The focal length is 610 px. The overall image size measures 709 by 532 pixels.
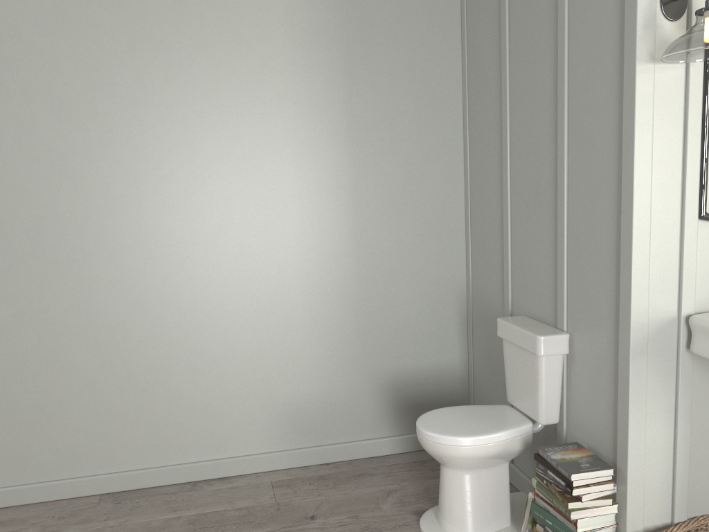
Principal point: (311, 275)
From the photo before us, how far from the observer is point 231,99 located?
268 centimetres

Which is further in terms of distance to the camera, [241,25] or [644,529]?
[241,25]

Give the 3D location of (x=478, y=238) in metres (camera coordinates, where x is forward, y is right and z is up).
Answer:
(2.84, 0.77, 0.17)

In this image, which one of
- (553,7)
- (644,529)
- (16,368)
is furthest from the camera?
(16,368)

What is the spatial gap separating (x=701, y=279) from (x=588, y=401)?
0.53 m

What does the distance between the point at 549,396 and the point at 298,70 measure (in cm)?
171

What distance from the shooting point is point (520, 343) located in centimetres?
227

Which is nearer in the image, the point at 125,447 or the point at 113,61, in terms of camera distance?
the point at 113,61

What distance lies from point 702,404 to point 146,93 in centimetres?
237

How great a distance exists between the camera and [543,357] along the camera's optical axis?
7.11ft

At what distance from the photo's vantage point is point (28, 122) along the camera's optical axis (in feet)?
8.38

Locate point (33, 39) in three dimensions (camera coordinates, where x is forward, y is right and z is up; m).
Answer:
(2.51, -1.14, 0.97)

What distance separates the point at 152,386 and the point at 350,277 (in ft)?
3.43

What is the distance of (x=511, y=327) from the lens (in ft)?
7.65

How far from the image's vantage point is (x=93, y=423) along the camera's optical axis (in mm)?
2774

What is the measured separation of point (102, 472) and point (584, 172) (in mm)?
2376

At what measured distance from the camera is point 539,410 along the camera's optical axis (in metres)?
2.22

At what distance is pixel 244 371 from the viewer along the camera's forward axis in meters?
2.86

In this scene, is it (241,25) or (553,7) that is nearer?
(553,7)

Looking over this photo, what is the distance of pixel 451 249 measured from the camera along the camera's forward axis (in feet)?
9.71

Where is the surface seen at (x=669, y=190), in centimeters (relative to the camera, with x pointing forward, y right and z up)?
(181, 106, 25)

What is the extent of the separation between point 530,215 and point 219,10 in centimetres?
156

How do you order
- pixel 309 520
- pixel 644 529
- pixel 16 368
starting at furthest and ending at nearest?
pixel 16 368, pixel 309 520, pixel 644 529
